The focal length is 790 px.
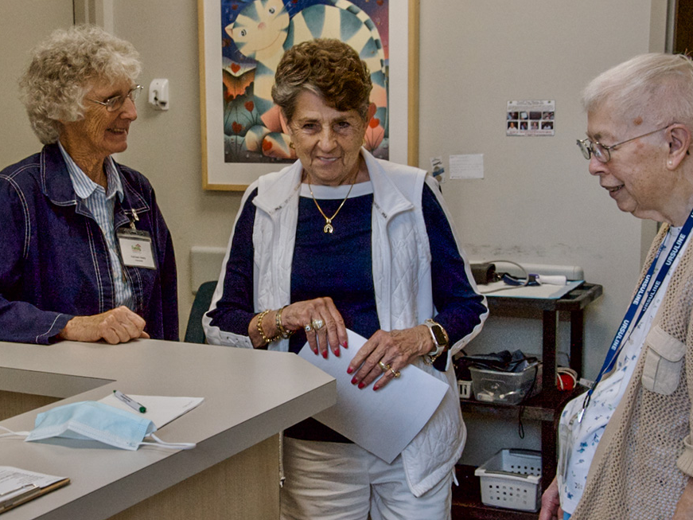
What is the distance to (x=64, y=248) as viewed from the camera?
1904mm

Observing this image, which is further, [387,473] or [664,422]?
[387,473]

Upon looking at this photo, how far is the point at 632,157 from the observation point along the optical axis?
4.90 ft

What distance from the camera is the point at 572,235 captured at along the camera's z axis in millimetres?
3450

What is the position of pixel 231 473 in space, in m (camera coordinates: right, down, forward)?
(-0.21, 0.39, 1.44)

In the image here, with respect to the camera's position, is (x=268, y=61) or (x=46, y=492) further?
(x=268, y=61)

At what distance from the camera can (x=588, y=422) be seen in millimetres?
1565

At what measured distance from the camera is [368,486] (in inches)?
75.9

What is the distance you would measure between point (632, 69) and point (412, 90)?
2.11 metres

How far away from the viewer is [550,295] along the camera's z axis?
10.0 ft

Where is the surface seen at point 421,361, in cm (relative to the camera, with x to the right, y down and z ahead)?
(18, 25, 194)

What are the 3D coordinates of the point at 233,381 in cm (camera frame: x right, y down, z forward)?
(-21, 23, 148)

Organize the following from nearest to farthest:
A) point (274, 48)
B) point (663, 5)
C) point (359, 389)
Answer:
point (359, 389) → point (663, 5) → point (274, 48)

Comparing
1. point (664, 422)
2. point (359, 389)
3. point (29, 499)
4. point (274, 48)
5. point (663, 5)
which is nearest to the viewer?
point (29, 499)

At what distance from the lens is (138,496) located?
107 cm

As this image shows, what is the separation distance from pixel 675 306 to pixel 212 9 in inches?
120

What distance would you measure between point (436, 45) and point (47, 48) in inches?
79.2

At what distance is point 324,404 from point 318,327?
37cm

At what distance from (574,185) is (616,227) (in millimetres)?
251

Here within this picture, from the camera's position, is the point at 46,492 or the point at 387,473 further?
the point at 387,473

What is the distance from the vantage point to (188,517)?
4.38 ft

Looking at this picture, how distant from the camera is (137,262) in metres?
2.04

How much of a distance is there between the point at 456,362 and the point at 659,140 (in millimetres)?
1963
